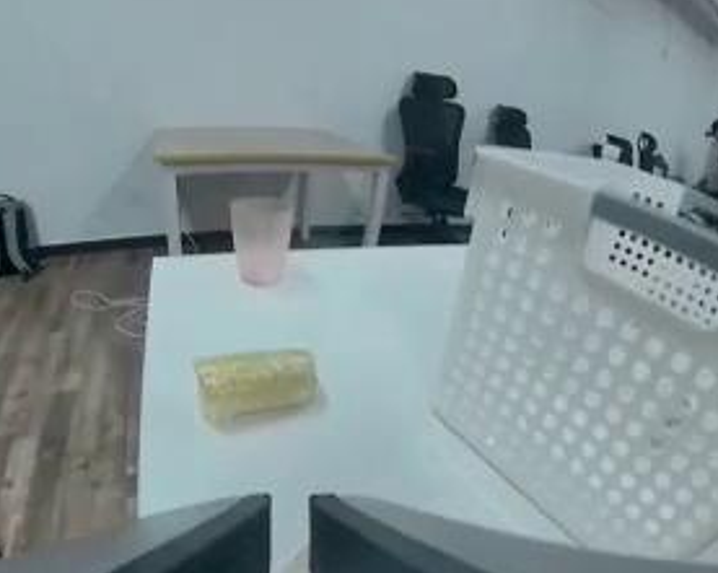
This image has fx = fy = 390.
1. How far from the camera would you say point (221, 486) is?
240 mm
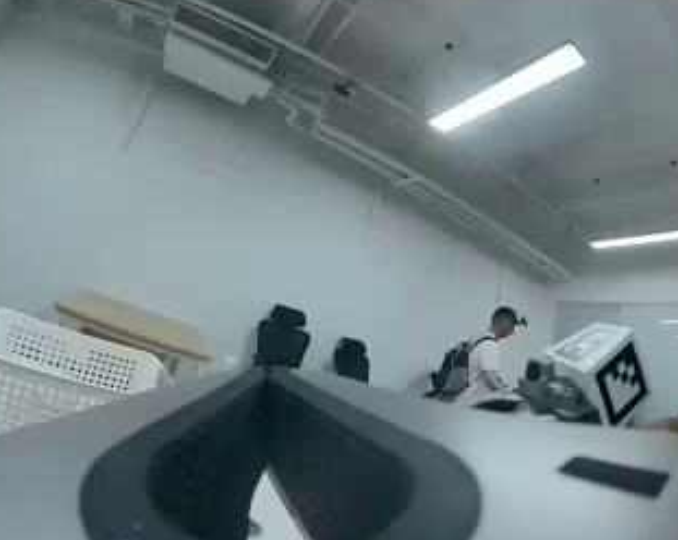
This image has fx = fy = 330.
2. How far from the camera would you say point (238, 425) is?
86 mm
